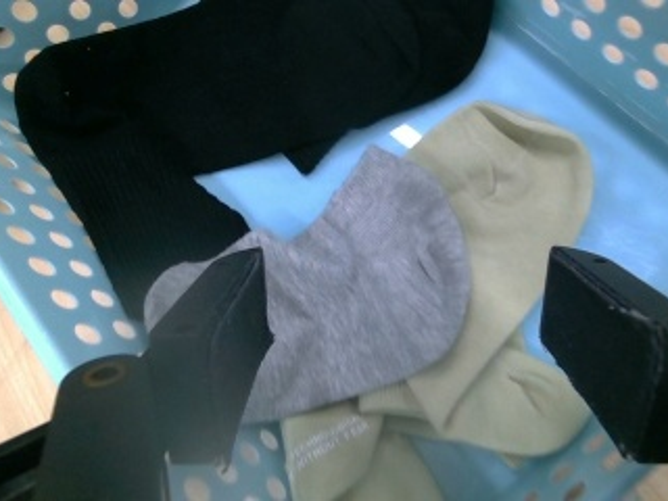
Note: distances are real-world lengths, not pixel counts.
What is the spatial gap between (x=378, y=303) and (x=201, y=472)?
7.8cm

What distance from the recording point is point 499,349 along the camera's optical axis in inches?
6.55

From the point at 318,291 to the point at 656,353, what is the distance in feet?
0.43

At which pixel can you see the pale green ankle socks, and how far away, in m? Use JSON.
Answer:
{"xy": [529, 209], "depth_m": 0.172}

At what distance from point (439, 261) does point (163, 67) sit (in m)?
0.16

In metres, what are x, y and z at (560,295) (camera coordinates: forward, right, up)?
(0.089, 0.046, -0.009)

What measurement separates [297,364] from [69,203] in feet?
0.39

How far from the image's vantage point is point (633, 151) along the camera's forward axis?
0.17 m

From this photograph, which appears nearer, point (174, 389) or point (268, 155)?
point (174, 389)

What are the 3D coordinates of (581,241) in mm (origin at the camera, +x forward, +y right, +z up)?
(171, 97, 4)

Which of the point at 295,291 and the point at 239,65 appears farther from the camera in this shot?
the point at 239,65

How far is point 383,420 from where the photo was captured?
17.0 centimetres

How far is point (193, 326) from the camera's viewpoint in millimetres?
73

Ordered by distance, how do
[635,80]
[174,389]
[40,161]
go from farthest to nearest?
1. [40,161]
2. [635,80]
3. [174,389]

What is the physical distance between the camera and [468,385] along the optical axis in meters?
0.16

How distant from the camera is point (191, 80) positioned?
0.723ft

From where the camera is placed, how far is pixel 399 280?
6.05 inches

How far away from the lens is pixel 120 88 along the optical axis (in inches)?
8.77
